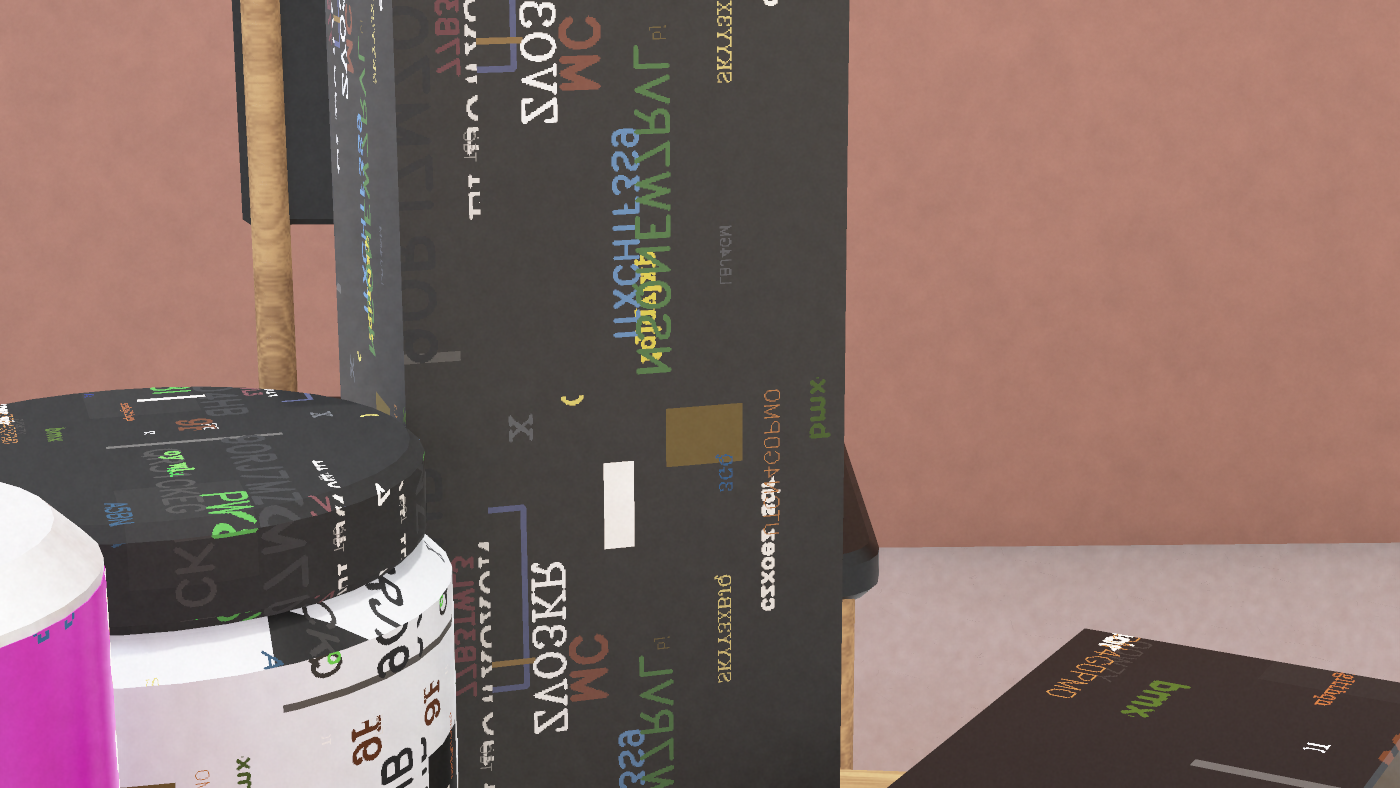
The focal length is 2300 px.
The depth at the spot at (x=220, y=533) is 29.5 cm.
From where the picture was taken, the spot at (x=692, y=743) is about 38.4 cm away.
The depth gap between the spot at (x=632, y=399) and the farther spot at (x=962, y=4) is 237.0 cm.
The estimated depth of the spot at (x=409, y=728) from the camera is 31.9 cm.
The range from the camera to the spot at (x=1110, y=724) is 38.5 cm.
